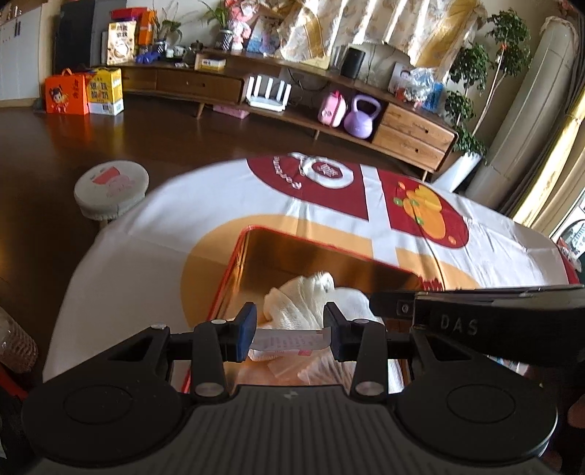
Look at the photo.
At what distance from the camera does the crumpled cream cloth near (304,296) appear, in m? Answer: 0.214 metres
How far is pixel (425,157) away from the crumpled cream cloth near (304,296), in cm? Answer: 172.7 centimetres
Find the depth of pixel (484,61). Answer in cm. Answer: 109.7 centimetres
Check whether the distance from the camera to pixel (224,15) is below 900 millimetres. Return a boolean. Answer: false
